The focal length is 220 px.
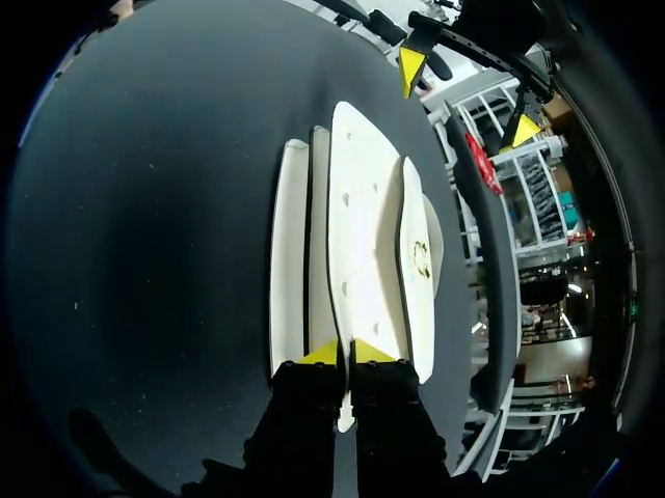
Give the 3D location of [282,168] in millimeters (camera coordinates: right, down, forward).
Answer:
(-47, -67, 152)

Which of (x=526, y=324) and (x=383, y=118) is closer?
(x=383, y=118)

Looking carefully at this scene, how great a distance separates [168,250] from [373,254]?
4.80 inches

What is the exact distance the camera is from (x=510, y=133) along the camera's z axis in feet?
0.372

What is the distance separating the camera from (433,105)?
107.49 inches

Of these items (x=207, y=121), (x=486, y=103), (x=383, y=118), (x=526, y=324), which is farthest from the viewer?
(x=526, y=324)

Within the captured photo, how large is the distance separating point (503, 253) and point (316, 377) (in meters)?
1.115

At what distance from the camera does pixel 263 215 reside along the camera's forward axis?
14.5 cm

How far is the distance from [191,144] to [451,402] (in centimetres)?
48.1

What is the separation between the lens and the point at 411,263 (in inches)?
5.27

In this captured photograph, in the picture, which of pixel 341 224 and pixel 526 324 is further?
pixel 526 324

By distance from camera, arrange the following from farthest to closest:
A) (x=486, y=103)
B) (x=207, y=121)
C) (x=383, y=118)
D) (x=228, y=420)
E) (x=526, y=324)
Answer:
(x=526, y=324) → (x=486, y=103) → (x=383, y=118) → (x=207, y=121) → (x=228, y=420)

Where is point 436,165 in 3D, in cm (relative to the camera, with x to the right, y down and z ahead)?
(19.6, -19.6, 40.9)

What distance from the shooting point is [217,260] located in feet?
0.389

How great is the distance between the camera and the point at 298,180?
0.155 metres

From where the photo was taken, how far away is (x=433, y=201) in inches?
13.60

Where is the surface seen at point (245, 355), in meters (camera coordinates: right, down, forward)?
(-0.062, 0.061, 0.118)

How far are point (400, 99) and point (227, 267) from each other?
1.592 feet

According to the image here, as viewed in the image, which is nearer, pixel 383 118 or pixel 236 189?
pixel 236 189

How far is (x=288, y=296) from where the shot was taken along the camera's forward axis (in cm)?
13.5

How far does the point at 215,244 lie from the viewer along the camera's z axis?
11.9cm

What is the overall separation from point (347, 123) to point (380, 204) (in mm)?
57

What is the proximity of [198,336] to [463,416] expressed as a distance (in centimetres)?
51.2
